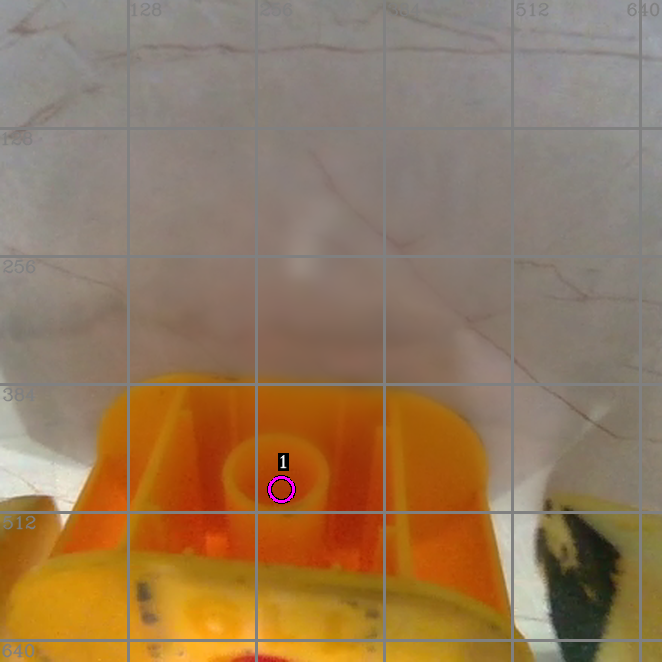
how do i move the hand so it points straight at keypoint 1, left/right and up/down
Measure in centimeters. left: 0.2 centimeters / up: 1.4 centimeters
